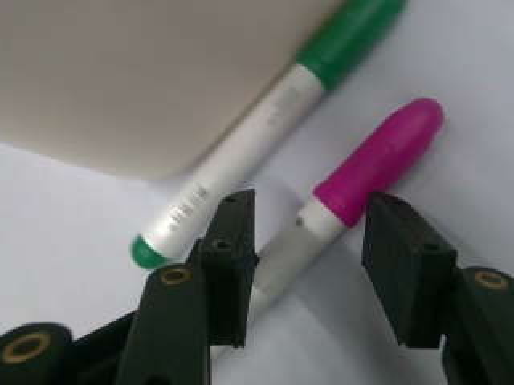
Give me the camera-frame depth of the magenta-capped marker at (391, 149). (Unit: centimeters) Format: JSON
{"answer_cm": 10.8}

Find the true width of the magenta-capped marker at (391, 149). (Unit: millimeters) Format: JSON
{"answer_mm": 16}

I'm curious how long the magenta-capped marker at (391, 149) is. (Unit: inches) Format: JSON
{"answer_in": 1.9}

